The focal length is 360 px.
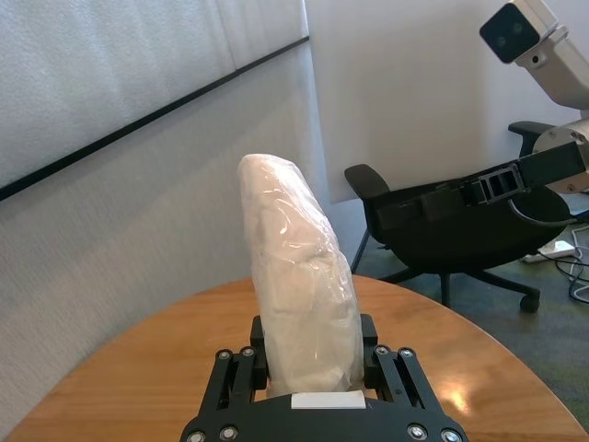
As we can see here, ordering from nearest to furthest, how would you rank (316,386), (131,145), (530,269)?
(316,386) → (131,145) → (530,269)

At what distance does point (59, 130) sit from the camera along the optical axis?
1.435ft

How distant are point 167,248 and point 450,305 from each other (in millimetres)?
1127

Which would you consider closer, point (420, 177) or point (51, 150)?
point (51, 150)

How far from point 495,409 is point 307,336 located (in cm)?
28.3

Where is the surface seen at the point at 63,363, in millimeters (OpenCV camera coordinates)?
(-300, 183, 474)

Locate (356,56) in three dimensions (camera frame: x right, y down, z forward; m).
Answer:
(0.195, -0.495, 1.058)

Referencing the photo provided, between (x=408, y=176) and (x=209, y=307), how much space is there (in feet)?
2.903

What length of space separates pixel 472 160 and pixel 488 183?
1009 millimetres

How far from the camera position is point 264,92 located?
2.970 ft

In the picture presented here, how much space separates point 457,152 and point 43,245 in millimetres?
1093

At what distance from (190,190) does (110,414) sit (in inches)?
15.38

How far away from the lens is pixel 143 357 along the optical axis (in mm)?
471

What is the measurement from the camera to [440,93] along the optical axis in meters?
1.047

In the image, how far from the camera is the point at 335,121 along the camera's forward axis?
3.832 feet

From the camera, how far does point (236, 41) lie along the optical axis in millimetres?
764

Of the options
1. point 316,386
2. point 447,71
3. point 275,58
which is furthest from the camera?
point 447,71

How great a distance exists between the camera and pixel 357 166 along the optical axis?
1204mm

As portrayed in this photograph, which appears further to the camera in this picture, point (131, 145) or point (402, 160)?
point (402, 160)

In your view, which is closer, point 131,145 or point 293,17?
point 131,145

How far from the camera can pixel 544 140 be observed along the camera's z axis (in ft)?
0.991

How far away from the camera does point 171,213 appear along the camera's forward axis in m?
0.639

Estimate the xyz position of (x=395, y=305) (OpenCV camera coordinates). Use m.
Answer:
(0.131, 0.100, 0.450)
